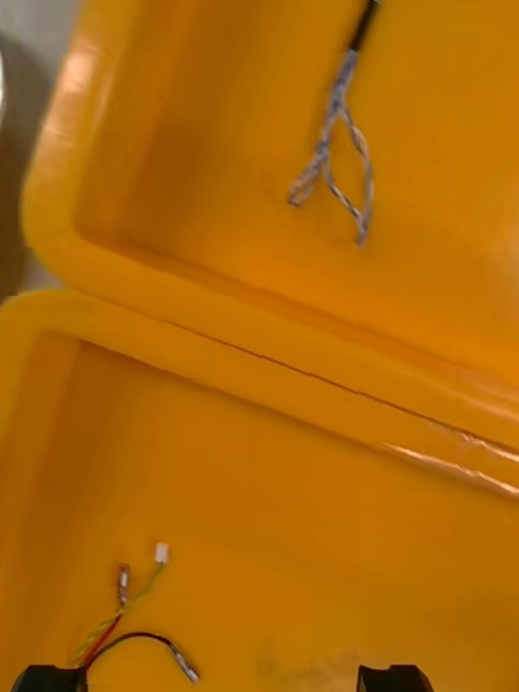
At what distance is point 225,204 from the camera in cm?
25.6

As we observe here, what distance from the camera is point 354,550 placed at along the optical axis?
27.8 cm

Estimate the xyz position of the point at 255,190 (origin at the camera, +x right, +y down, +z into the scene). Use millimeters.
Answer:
(-2, -65, 256)

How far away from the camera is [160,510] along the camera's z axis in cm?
27.1

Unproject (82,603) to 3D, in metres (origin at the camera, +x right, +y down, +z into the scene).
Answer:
(-0.085, 0.123, 0.274)

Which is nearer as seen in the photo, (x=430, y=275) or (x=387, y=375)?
(x=387, y=375)

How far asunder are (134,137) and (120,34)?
0.057m

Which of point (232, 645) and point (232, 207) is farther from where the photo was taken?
point (232, 645)

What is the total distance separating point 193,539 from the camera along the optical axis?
0.897ft

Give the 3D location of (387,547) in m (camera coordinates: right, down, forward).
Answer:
(0.060, 0.095, 0.279)

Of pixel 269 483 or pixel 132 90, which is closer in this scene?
pixel 132 90

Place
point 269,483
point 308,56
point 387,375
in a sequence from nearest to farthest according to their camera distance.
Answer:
point 387,375 < point 308,56 < point 269,483

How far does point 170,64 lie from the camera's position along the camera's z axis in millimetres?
248

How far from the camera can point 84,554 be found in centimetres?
27.1

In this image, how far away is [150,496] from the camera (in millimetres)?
270

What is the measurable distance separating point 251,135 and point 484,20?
0.103 metres

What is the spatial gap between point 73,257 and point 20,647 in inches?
7.95

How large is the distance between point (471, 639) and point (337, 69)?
0.267 metres

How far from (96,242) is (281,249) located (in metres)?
0.087

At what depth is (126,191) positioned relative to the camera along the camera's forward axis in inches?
9.85

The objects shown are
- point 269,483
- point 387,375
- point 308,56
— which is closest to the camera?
point 387,375

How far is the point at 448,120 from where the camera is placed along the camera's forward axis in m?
0.257

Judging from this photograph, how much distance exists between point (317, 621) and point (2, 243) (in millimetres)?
227
